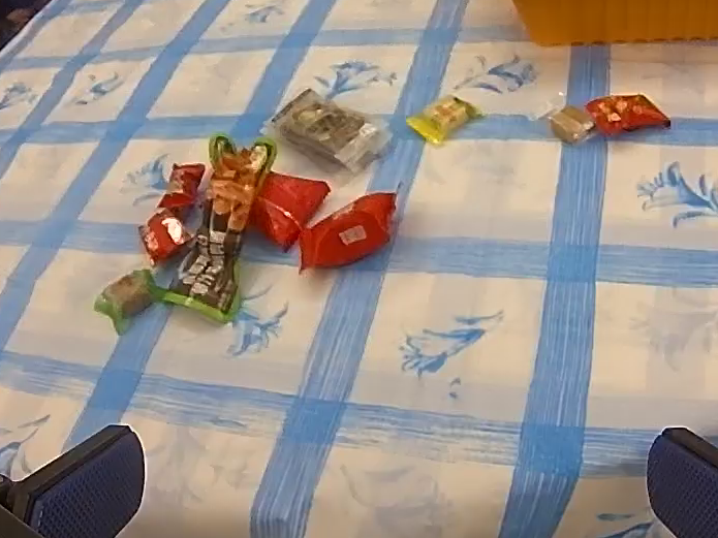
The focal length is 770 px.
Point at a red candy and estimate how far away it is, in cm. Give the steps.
Pixel: (360, 226)
Endpoints: (300, 260), (395, 209)
Apparent size = sqrt((395 - 300)^2 + (260 - 209)^2) = 108 px
Actual size ≈ 6.2 cm
Distance from the camera = focal length * actual size / apparent size = 770 * 6.2 / 108 = 44.2 cm
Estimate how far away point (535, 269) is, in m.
0.423
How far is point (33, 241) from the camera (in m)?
0.526
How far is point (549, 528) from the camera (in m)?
0.348
